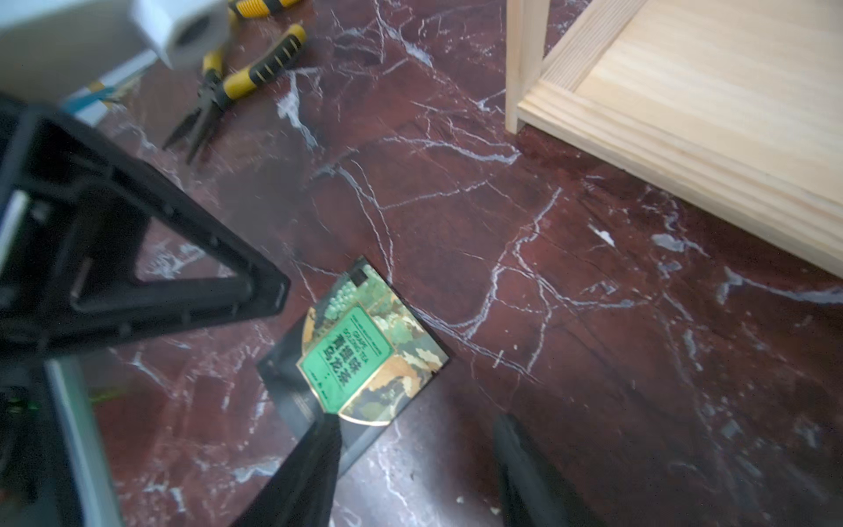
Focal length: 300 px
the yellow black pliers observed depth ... 10.3 inches.
